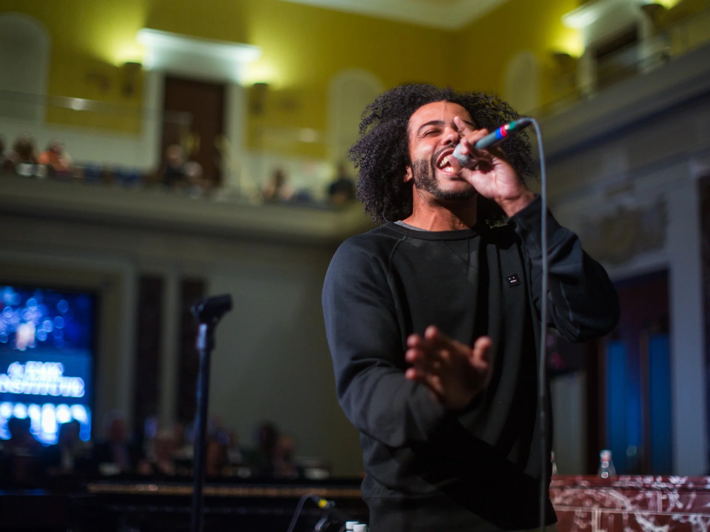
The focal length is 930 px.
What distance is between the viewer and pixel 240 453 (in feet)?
31.4

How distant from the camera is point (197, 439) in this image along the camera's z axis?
375cm

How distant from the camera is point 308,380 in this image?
1265 centimetres

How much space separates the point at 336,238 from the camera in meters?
12.6

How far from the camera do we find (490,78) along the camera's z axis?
46.9 feet

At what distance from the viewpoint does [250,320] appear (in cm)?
1257

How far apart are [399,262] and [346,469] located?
11.0 meters

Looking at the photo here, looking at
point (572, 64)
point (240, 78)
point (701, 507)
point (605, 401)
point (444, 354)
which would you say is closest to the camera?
point (444, 354)

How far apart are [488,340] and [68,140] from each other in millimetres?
11139

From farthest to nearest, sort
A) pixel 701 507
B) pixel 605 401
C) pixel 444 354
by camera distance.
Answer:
pixel 605 401, pixel 701 507, pixel 444 354

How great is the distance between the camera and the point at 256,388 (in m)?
12.4

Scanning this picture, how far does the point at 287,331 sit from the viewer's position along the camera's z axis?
1272 centimetres

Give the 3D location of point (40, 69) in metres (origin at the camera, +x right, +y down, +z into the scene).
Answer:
(-4.39, -2.74, 13.00)

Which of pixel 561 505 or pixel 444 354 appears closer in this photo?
pixel 444 354

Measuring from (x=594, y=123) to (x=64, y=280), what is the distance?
6.61 metres

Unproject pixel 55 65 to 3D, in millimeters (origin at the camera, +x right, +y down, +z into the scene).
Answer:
(-4216, -2831, 13114)

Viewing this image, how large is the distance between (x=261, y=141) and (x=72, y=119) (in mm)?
2477

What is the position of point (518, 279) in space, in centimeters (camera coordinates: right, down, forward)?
(34, 3, 191)

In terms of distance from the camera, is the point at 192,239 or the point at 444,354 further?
the point at 192,239

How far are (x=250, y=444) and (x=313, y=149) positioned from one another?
4.04 metres

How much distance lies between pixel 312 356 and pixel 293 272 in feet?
3.87

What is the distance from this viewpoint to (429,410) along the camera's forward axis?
5.01 ft

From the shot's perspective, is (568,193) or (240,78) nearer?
(568,193)
